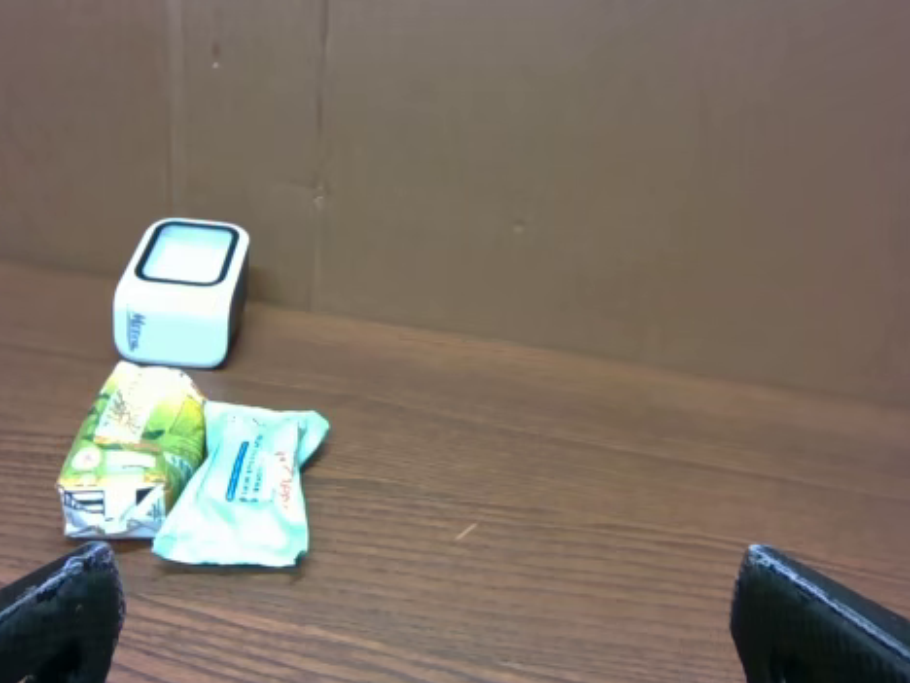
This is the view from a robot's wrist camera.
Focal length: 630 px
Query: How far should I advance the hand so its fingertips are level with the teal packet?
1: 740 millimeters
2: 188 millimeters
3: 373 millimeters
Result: 2
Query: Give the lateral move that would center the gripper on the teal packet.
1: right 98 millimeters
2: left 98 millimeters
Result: 2
